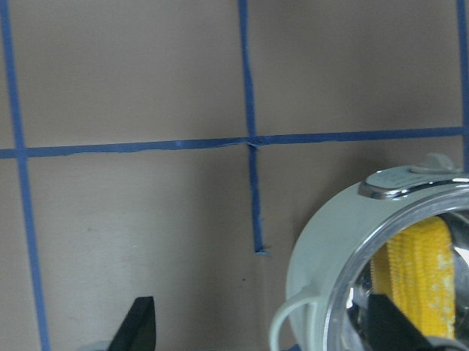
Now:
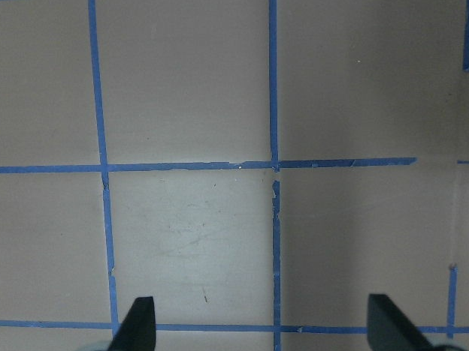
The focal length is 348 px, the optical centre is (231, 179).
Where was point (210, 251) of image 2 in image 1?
out of view
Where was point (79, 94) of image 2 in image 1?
out of view
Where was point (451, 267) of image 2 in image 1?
out of view
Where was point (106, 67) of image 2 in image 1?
out of view
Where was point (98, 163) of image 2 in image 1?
out of view
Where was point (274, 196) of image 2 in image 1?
out of view
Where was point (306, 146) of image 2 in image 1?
hidden
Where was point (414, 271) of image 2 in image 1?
out of view
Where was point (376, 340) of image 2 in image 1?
on the gripper
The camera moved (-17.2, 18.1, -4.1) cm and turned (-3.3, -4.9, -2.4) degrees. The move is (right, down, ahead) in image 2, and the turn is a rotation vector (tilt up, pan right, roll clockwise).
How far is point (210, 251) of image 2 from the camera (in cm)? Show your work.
Match in image 1: out of view, so can't triangulate
Estimated depth ≈ 49.4 cm
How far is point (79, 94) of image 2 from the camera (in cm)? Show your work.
Match in image 1: out of view, so can't triangulate
Estimated depth ≈ 47.8 cm
